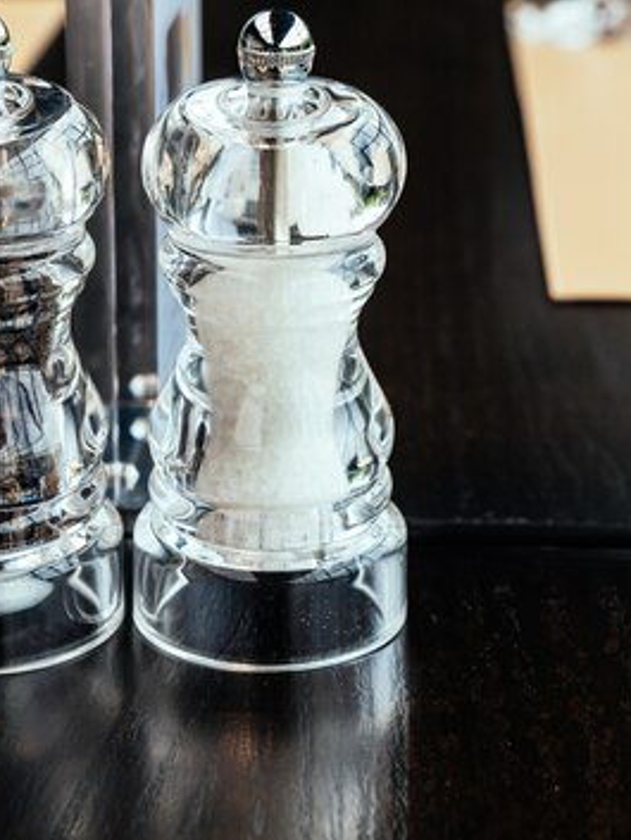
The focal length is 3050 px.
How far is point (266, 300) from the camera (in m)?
0.585
